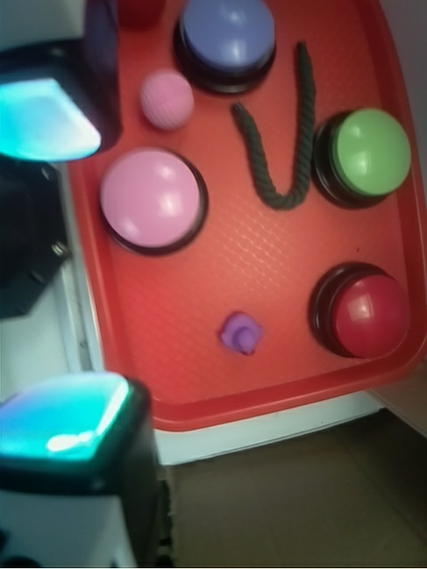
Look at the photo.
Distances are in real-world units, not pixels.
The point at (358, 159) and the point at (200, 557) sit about 0.33 meters from each other.
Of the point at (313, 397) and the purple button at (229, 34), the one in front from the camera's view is the purple button at (229, 34).
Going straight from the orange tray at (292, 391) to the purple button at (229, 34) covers 0.30 meters.
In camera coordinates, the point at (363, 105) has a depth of 0.26 meters.
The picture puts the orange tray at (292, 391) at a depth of 0.26 meters.
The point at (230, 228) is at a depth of 0.25 meters.
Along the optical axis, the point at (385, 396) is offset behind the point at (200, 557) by 0.05 meters.
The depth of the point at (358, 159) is 0.23 meters.
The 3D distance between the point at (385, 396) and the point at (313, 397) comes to 0.06 meters.
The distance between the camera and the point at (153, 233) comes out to 0.22 meters.
